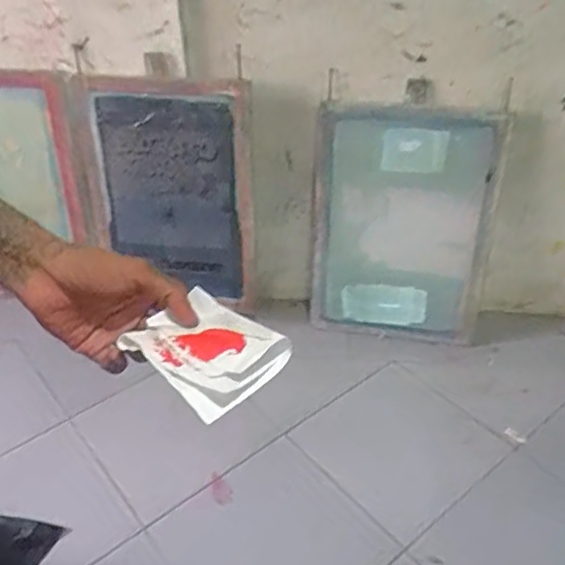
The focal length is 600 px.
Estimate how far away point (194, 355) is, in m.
0.428
